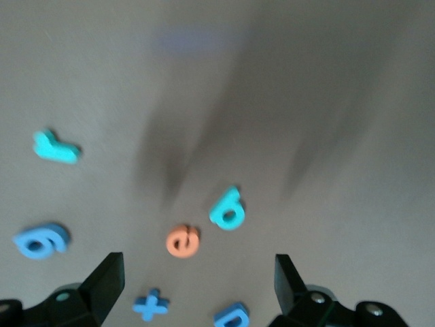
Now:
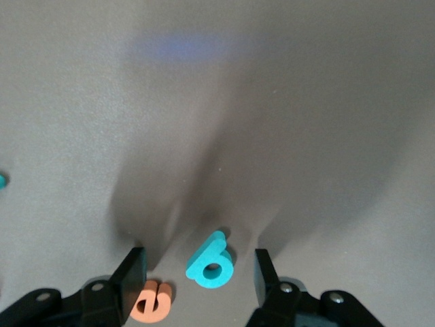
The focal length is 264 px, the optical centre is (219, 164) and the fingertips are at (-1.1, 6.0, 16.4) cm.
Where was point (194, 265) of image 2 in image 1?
[215, 211]
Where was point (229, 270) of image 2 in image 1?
[241, 215]
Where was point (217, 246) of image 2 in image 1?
[232, 196]
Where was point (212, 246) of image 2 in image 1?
[228, 196]
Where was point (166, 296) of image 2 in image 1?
[195, 236]
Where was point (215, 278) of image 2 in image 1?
[231, 222]
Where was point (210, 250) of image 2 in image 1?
[226, 199]
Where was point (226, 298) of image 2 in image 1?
[239, 238]
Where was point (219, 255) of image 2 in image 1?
[234, 203]
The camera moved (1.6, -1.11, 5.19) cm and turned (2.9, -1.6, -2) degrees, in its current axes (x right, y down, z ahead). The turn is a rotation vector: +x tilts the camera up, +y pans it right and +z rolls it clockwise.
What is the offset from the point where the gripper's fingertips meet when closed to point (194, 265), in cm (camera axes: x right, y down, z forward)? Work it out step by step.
In image 1: (215, 211)
Lens distortion: small
Without the rotation = (215, 211) rotated by (-2.9, 1.6, 2) degrees = (220, 225)
Disparity in y = 225 - 265 = -40 px
Pixels from centre = 225 - 164 = 61 px
Depth = (focal length * move down - pixels from centre * move ahead) / disparity = (264 * (-1.11) - 61 * 5.19) / (-40) = (-293.04 - 316.59) / (-40) = -609.63 / (-40) = 15.2 cm
Right of the camera = (x - centre x) * depth / focal length = (194 - 219) * 15.2 / 264 = -1.4 cm
Down from the camera = (y - centre y) * depth / focal length = (265 - 164) * 15.2 / 264 = 5.8 cm
Offset = (right, down, depth) - fingertips = (-1.4, 5.8, 15.2) - (-1.1, 6.0, 16.4) = (-0.3, -0.2, -1.2) cm
If I closed now, would that point be between the fingertips? yes
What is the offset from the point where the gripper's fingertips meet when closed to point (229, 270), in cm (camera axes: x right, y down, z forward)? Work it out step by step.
In image 1: (241, 215)
Lens distortion: small
Without the rotation = (241, 215) rotated by (-2.9, 1.6, 2) degrees = (247, 230)
Disparity in y = 230 - 270 = -40 px
Pixels from centre = 230 - 164 = 66 px
Depth = (focal length * move down - pixels from centre * move ahead) / disparity = (264 * (-1.11) - 66 * 5.19) / (-40) = (-293.04 - 342.54) / (-40) = -635.58 / (-40) = 15.9 cm
Right of the camera = (x - centre x) * depth / focal length = (229 - 219) * 15.9 / 264 = 0.6 cm
Down from the camera = (y - centre y) * depth / focal length = (270 - 164) * 15.9 / 264 = 6.4 cm
Offset = (right, down, depth) - fingertips = (0.6, 6.4, 15.9) - (-1.1, 6.0, 16.4) = (1.7, 0.4, -0.5) cm
If I closed now, would that point be between the fingertips? yes
